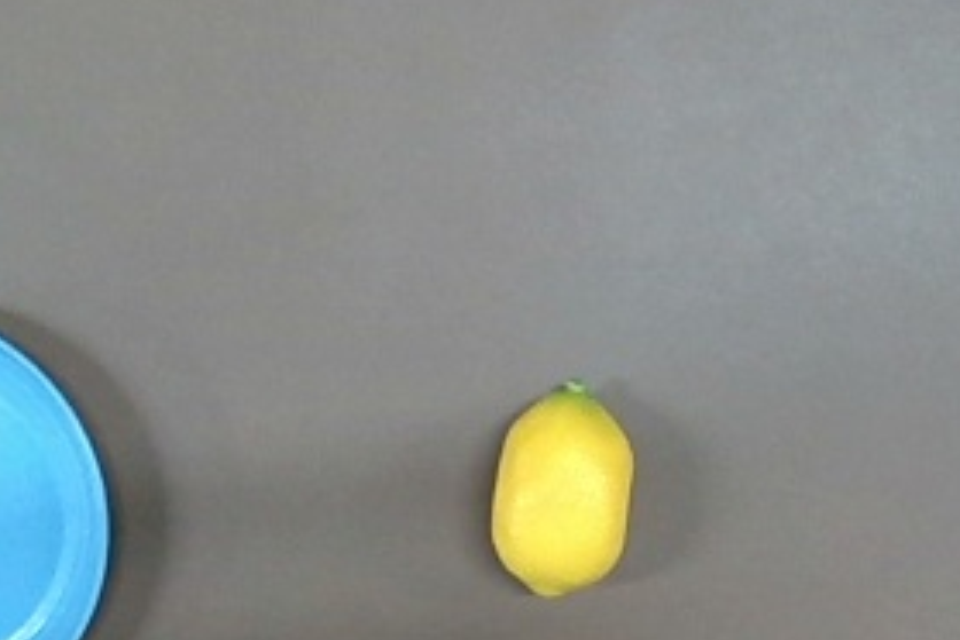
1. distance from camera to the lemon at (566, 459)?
I'd estimate 546 mm.
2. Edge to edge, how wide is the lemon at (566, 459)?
That'd be about 54 mm.
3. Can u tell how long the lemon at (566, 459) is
Somewhere around 91 mm.
